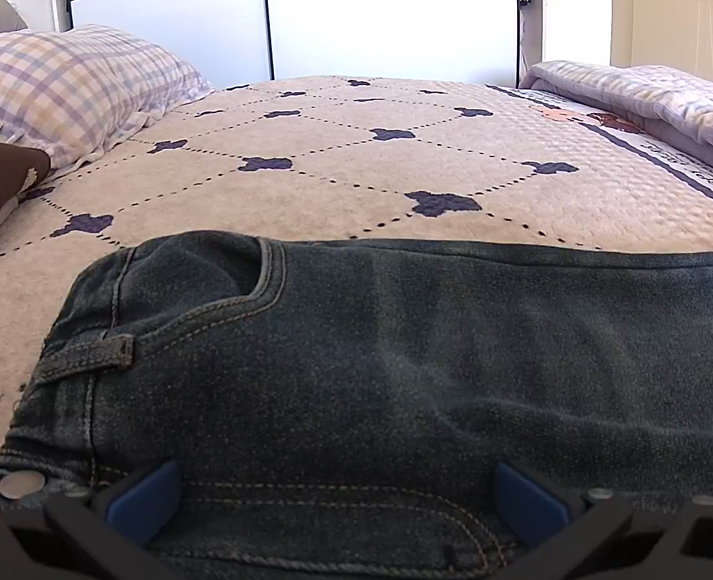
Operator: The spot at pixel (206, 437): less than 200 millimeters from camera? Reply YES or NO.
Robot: YES
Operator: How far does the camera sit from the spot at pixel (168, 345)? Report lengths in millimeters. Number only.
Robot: 149
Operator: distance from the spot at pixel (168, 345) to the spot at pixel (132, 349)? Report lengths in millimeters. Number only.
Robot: 13
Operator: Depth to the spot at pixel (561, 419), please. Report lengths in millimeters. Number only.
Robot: 152
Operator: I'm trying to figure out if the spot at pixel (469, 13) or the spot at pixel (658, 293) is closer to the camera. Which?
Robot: spot at pixel (658, 293)
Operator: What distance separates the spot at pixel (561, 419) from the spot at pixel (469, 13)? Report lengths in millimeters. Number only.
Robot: 1691
